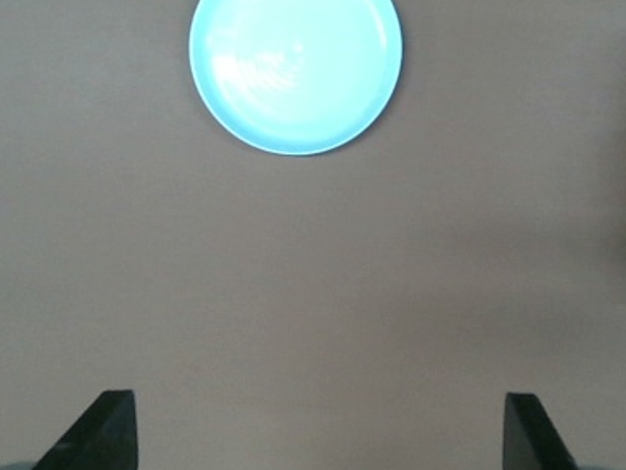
Question: Tell which is farther away: the spot at pixel 552,156 or the spot at pixel 63,448.
Answer: The spot at pixel 552,156

Question: Is it the spot at pixel 552,111 or the spot at pixel 116,422 that's farther from the camera?
Answer: The spot at pixel 552,111

Question: The spot at pixel 300,184: more than 300mm from the lens or not?
Answer: Yep

Question: So how far away from us is the spot at pixel 87,462 in this picture?
Answer: 130mm

Question: I want to know how far the spot at pixel 206,18 is from the camera.
Answer: 545mm

Question: Not the pixel distance, the real one: how far is the spot at pixel 63,448 from the spot at pixel 300,184?
Answer: 457mm

